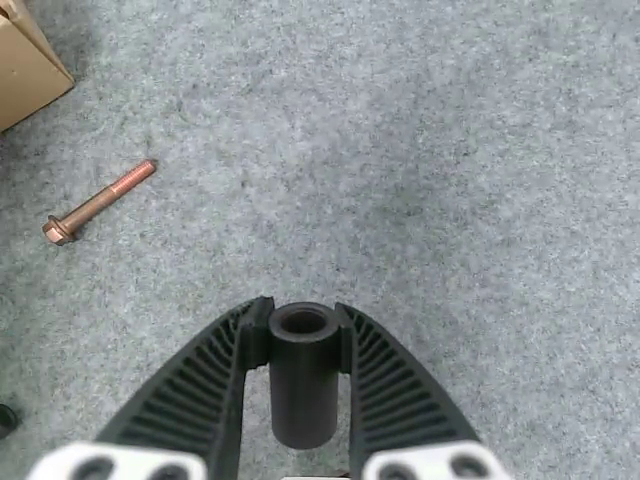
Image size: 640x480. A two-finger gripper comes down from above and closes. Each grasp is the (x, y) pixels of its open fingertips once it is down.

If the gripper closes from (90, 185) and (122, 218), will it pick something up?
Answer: Yes

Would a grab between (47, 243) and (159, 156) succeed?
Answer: Yes

